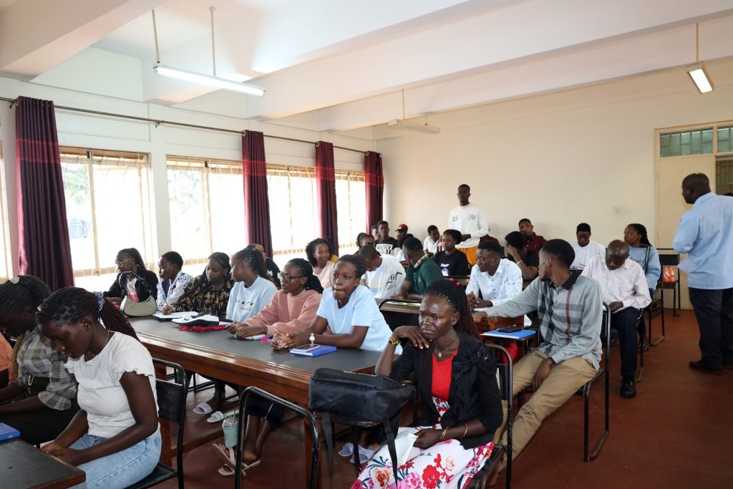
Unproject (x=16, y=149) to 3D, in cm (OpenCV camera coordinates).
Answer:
(-379, -103, 538)

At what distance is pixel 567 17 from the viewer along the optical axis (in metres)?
4.85

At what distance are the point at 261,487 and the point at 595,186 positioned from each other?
7316mm

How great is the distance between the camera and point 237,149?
7914mm

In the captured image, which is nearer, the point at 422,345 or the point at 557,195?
the point at 422,345

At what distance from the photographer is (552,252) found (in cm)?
309

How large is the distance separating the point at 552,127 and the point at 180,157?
6.07 meters

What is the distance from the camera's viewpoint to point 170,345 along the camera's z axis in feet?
9.71

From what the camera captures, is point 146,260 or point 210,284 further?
point 146,260

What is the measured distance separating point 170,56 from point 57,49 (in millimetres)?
1882

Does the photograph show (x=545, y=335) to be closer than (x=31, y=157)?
Yes

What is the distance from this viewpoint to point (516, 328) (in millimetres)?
3396

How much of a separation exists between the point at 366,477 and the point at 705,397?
318 cm

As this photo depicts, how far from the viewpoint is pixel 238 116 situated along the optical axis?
25.8ft

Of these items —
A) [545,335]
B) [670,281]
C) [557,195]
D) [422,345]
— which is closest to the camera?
[422,345]

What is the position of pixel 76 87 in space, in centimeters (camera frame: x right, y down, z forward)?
(-348, -188, 595)

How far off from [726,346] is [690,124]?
13.7 ft

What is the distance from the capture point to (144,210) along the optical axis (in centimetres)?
683

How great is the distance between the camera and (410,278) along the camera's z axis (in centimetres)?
496

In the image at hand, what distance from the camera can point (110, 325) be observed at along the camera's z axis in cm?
225

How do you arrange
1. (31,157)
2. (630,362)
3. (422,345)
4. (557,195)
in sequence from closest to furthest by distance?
1. (422,345)
2. (630,362)
3. (31,157)
4. (557,195)

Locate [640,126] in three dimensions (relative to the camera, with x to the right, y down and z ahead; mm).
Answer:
(4242, -1830, 7684)

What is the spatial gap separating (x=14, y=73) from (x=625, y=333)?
6435 millimetres
